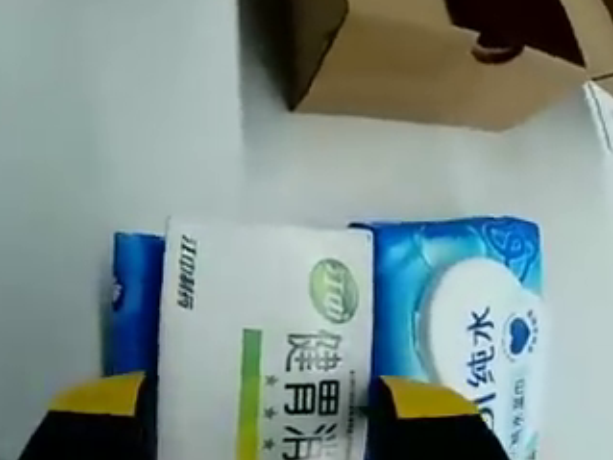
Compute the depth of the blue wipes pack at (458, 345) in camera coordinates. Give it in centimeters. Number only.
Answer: 15.1
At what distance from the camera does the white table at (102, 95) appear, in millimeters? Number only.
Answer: 194
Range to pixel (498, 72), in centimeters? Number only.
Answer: 18.0
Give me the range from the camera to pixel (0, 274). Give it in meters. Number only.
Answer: 0.165
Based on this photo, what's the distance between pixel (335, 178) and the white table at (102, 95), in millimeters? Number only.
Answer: 138
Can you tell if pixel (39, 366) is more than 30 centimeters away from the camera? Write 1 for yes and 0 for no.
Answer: 0
